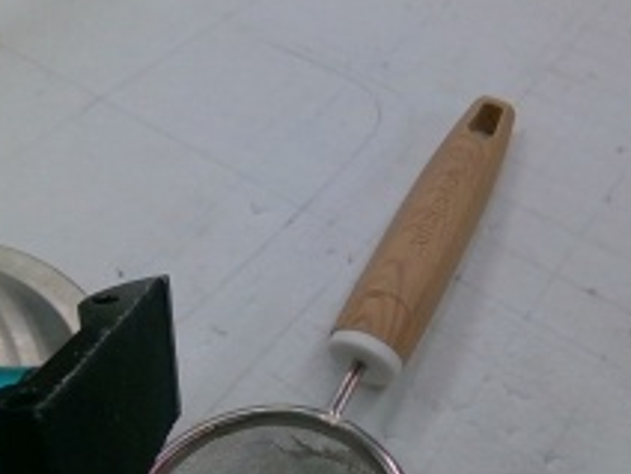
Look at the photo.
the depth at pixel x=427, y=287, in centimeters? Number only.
17.3
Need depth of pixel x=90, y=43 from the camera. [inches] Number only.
11.2
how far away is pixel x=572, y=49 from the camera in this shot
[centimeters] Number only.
27.6
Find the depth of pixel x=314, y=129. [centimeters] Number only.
24.3
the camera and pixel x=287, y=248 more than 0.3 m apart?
No.
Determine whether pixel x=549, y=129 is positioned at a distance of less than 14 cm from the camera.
No.
